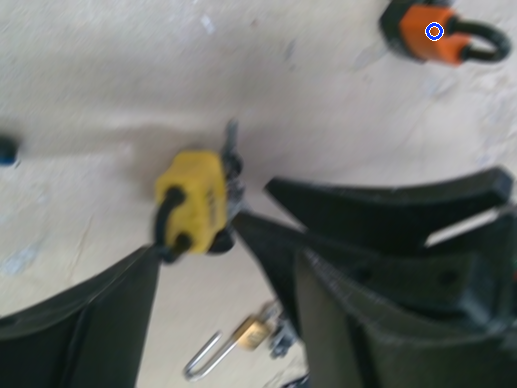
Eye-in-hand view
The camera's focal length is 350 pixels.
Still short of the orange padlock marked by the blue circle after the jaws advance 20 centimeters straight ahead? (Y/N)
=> N.
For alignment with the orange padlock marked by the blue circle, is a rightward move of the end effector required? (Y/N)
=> Y.
